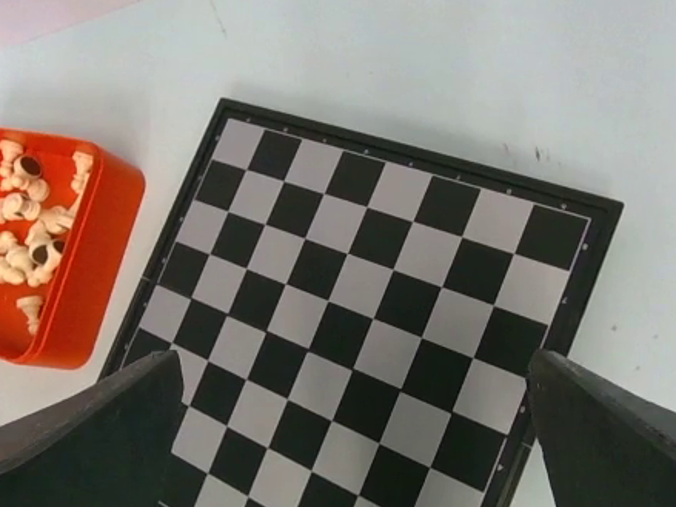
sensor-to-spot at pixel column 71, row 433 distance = 93 mm
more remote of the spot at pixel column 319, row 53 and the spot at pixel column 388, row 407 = The spot at pixel column 319, row 53
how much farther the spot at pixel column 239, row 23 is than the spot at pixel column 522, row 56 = 105 mm
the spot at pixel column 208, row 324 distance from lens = 443 mm
